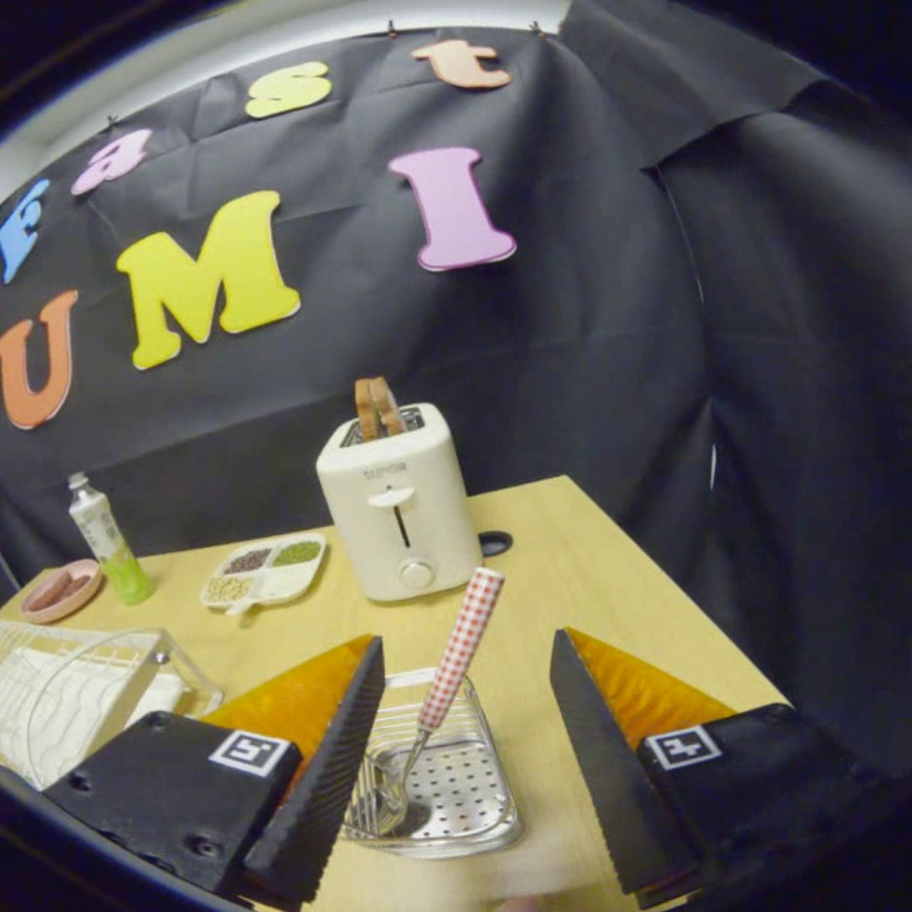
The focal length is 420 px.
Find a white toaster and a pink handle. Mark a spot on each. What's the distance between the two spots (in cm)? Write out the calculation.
White toaster: pixel (389, 477), depth ≈ 34.8 cm
Pink handle: pixel (482, 593), depth ≈ 15.3 cm
Gap in the image plane ≈ 8.8 cm
Depth gap = 34.8 - 15.3 = 19.5 cm
Straight-line distance = √(gap in the image plane² + depth gap²) = √(8.8² + 19.5²) = 21.4 cm
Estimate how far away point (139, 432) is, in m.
0.58
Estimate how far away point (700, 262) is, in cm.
58.2
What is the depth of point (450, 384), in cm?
67.1
